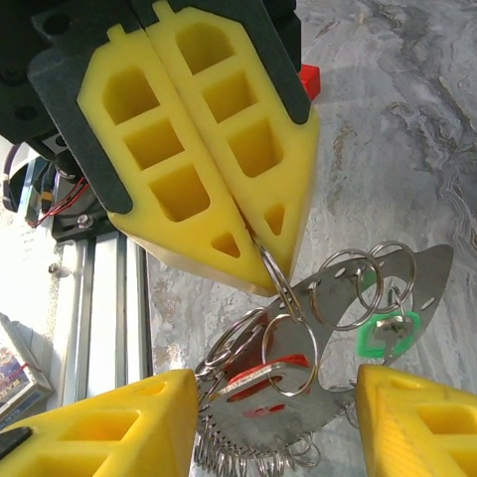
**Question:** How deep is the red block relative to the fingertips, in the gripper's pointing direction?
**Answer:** 37.5 cm

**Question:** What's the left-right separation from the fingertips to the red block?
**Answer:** right: 3.9 cm

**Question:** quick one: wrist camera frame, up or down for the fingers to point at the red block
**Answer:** up

